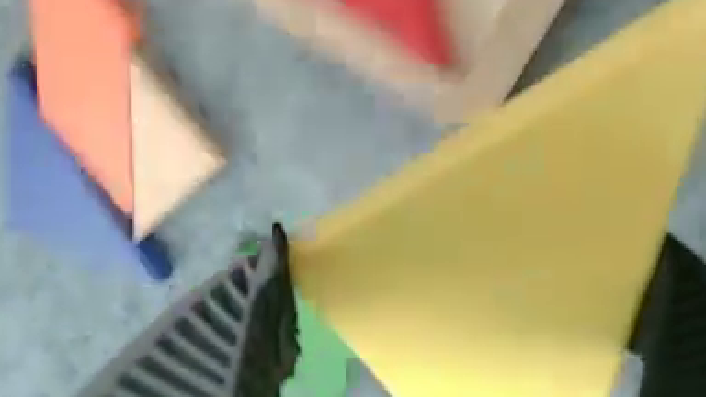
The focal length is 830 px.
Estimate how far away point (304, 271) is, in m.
0.12
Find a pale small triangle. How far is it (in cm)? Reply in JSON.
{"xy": [175, 144], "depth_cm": 19.9}
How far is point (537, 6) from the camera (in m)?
0.17
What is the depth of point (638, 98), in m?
0.10
